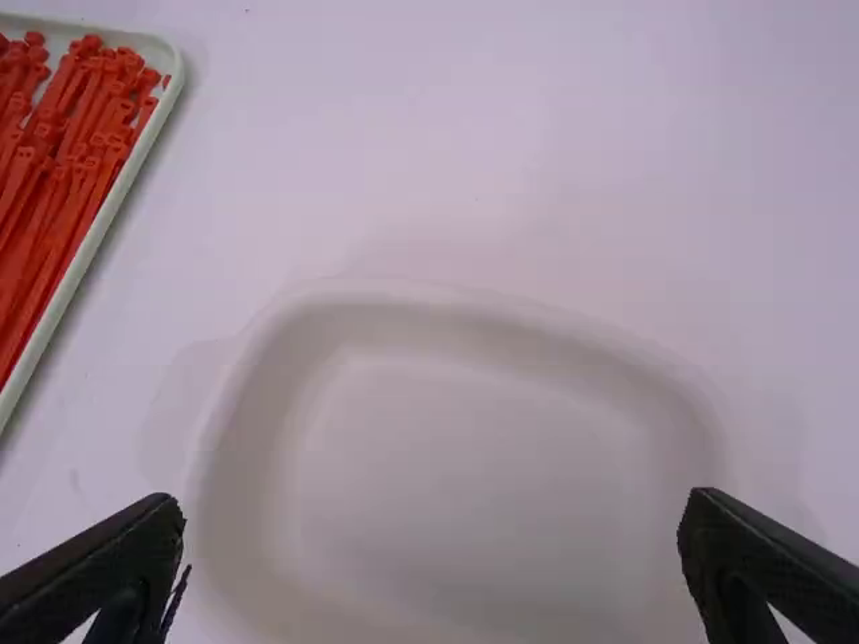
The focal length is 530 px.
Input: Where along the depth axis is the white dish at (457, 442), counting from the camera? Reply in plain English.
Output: Roughly 22 centimetres from the viewpoint.
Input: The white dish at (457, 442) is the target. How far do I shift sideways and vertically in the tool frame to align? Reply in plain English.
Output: The gripper should go 1 centimetre to the right and 7 centimetres down.
